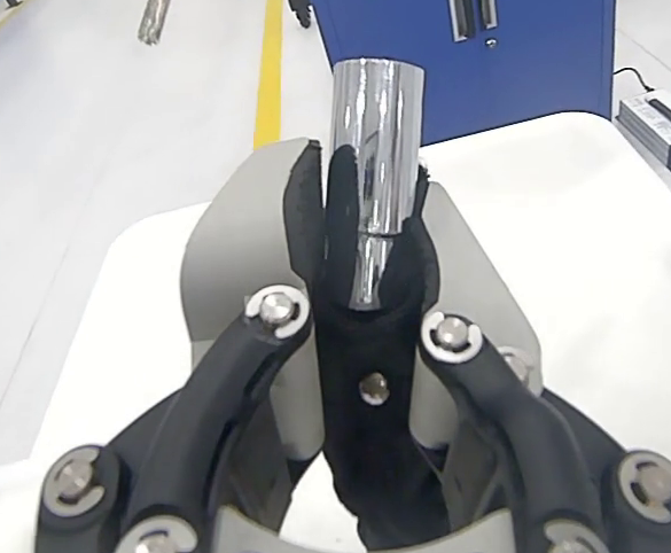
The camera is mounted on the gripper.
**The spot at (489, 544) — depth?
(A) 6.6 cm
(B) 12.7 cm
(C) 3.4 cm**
(A)

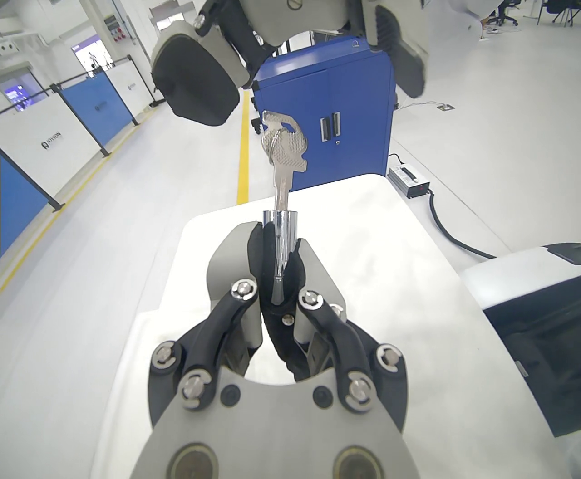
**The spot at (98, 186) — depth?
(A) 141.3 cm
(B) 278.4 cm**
(B)

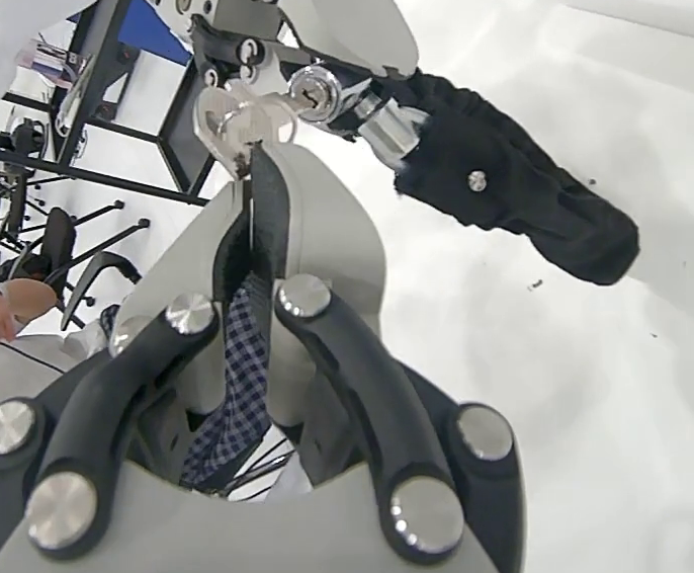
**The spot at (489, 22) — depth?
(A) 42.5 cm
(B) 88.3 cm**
(A)

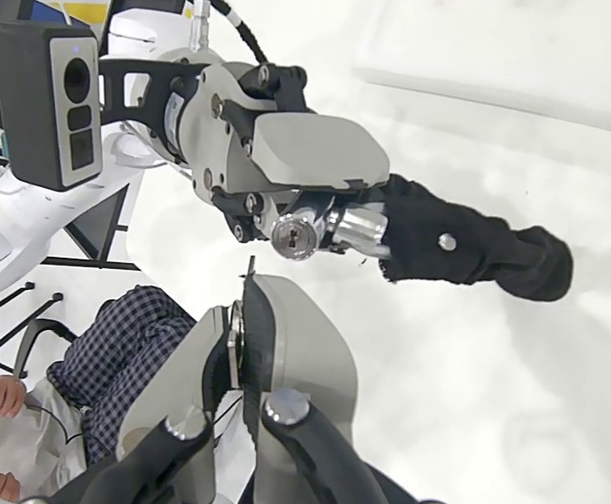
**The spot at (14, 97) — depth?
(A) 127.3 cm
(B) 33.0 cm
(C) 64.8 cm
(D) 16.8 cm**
(D)

